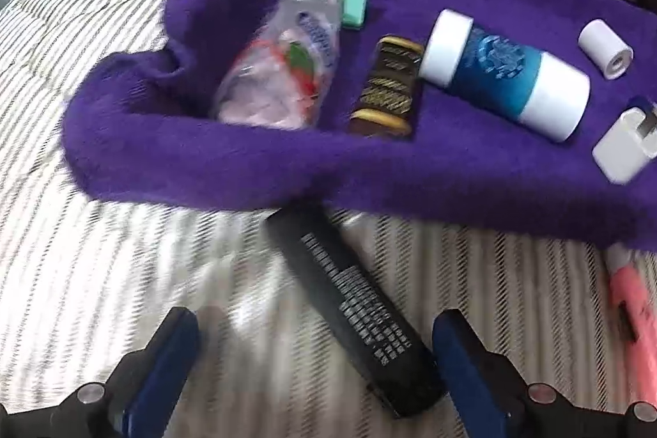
Prompt: Would you need to add to the white roll at (605, 50)'s x-coordinate to reach the centre's x?
Response: no

Prompt: Working leftmost-first in the camera view, which should be grasped before the other, the blue-and-white tube at (506, 75) or the white roll at (605, 50)?
Response: the blue-and-white tube

Prompt: For a time-of-flight sensor at the lens, would the white roll at (605, 50) or the pink pen at (640, 331) return its echo later? Answer the pink pen at (640, 331) or the white roll at (605, 50).
Response: the white roll

Prompt: With 12 o'clock as straight ahead, which is closer to the direction of the blue-and-white tube at (506, 75) for a viewer in front of the camera looking back at it: 3 o'clock or 9 o'clock?
Response: 9 o'clock

Prompt: Suppose I mirror this picture across its horizontal axis. Would the purple towel at (206, 158) then appear on the right or left?
Response: left

